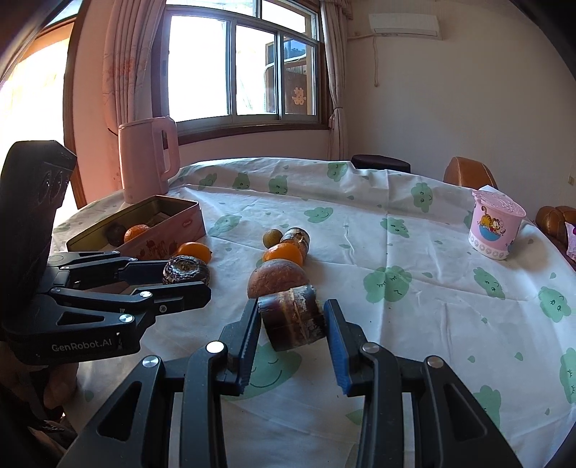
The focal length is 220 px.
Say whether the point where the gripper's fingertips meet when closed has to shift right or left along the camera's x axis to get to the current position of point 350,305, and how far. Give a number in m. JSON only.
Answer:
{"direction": "right", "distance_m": 0.052}

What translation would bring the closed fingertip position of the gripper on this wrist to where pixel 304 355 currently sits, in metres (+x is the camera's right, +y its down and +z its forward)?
(0.009, 0.041, 0.017)

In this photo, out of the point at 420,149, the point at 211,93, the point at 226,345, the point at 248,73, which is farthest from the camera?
the point at 420,149

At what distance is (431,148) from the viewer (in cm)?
180.6

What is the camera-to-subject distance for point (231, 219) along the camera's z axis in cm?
33.4

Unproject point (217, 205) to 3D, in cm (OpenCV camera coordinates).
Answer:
(-13.9, -8.1, 39.8)

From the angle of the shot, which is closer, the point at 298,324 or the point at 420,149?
the point at 298,324

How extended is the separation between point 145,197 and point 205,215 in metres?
0.26

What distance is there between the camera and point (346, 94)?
2.10 meters

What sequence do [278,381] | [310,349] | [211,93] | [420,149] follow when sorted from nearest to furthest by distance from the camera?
[278,381], [310,349], [211,93], [420,149]

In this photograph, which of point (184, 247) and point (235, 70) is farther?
point (235, 70)

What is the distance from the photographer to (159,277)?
15.6 centimetres

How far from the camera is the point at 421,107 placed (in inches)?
65.38

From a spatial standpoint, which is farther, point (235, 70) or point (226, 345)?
point (235, 70)

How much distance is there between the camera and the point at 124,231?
11.22 inches

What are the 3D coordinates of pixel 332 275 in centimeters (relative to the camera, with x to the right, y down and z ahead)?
(4.3, 2.8, 22.2)

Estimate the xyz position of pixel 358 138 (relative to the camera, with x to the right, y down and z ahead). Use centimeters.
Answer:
(78.8, -128.7, 227.2)

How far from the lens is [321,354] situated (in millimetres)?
147

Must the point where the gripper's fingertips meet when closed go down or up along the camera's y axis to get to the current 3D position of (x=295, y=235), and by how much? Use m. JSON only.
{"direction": "up", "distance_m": 0.049}

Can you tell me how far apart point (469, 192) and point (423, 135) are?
2.09 metres

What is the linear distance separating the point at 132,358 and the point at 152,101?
134.2cm

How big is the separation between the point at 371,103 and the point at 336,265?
2.55 m

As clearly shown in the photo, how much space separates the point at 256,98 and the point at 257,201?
1.62m

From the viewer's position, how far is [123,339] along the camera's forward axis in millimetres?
72

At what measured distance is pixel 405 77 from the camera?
1590 millimetres

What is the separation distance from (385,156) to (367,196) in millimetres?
2227

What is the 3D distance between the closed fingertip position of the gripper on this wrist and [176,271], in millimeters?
89
